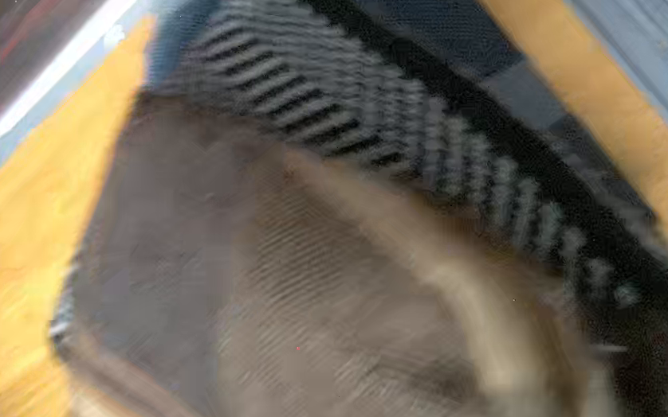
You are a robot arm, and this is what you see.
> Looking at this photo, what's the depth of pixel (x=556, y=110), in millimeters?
About 250 mm.
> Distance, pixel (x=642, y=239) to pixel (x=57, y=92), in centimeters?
About 40.2 cm.
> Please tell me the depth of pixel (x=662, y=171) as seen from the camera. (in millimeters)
About 241 mm.
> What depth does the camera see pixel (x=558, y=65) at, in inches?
About 10.2 in.
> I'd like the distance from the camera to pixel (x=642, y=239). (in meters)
About 0.165 m.
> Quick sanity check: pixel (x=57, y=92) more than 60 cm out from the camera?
No.
